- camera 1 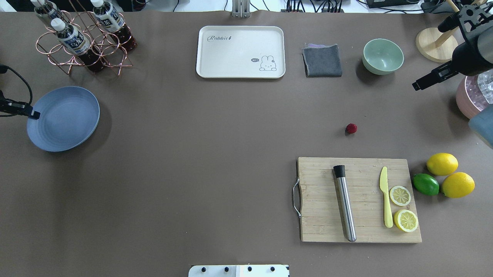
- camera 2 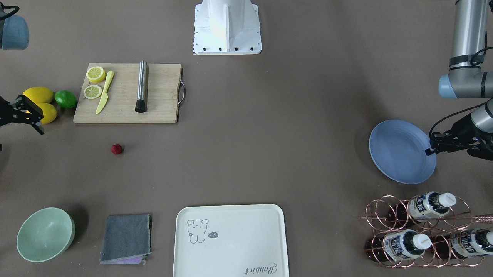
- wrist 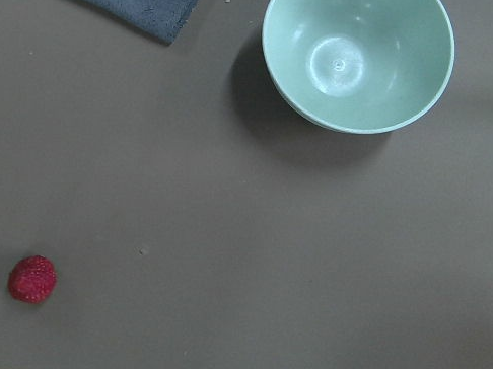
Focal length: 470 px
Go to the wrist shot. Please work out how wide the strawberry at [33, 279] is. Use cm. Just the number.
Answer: 3
